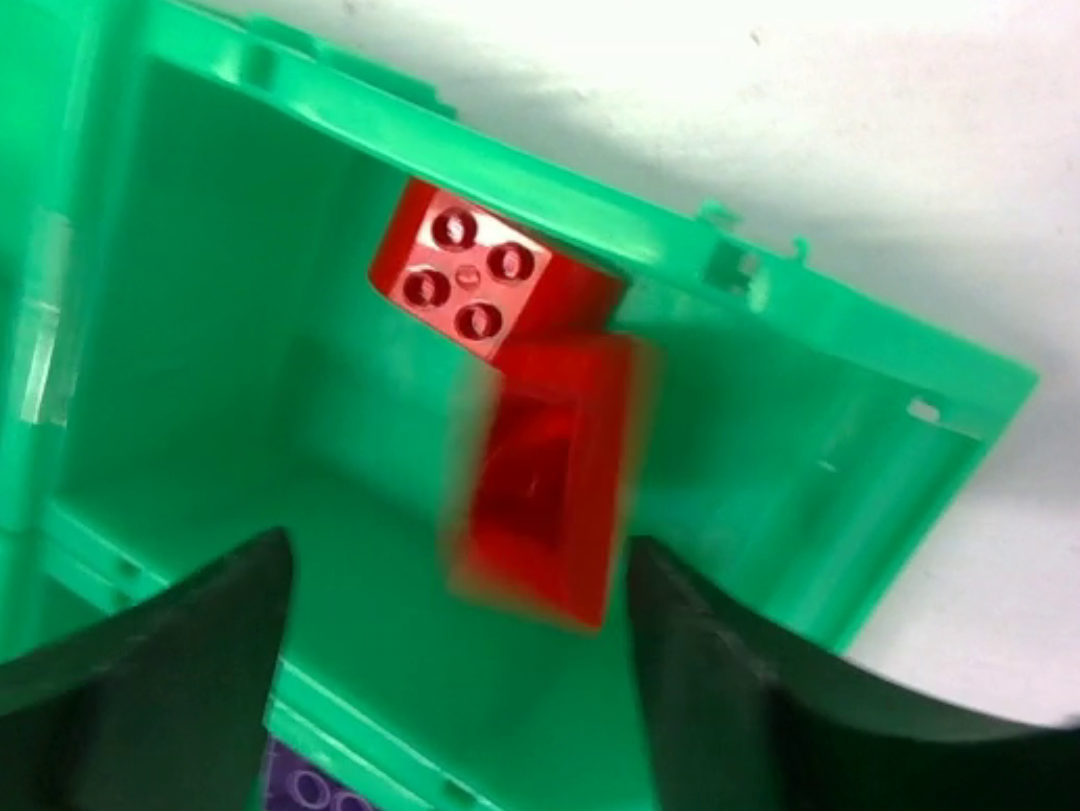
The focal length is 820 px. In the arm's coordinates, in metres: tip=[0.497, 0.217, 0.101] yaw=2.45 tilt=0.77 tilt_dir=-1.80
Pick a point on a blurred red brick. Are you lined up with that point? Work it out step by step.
Blurred red brick: at (542, 477)
Going straight down, the gripper lands at: (540, 496)
Error right in the picture: about 0.000 m
Error up in the picture: about 0.004 m
Picture right, in the arm's axes = (cos(yaw), sin(yaw)) = (cos(2.45), sin(2.45)) = (-0.770, 0.638)
Picture up, in the arm's axes = (-sin(yaw), cos(yaw)) = (-0.638, -0.770)
Move = error right * picture right + error up * picture up = 0.000 * (-0.770, 0.638) + 0.004 * (-0.638, -0.770) = (-0.003, -0.003) m
Goal = tip + move = (0.497, 0.217) + (-0.003, -0.003) = (0.494, 0.214) m
Length of the move = sqrt((-0.003)^2 + (-0.003)^2) = 0.004 m
Lined up (within 0.02 m)? 0.004 < 0.02, so yes
